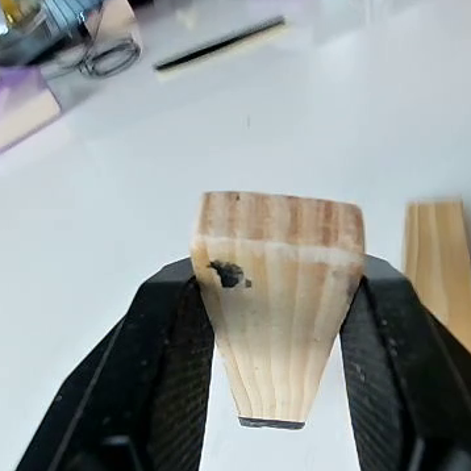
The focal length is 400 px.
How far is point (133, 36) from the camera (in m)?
0.702
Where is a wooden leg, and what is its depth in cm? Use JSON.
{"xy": [279, 261], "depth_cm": 7.2}
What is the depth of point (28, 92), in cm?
47.0
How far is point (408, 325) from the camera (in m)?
0.066
